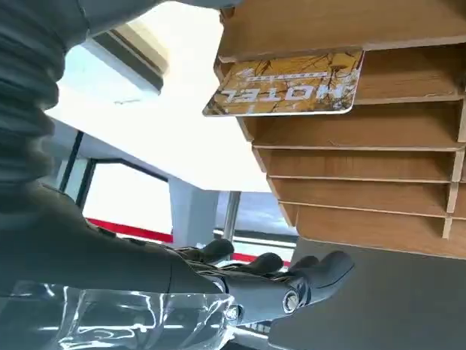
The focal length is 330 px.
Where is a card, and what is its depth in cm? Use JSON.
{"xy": [288, 83], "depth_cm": 11.8}
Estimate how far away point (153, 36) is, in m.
0.263
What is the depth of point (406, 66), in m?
0.136
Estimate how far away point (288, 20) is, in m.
0.134
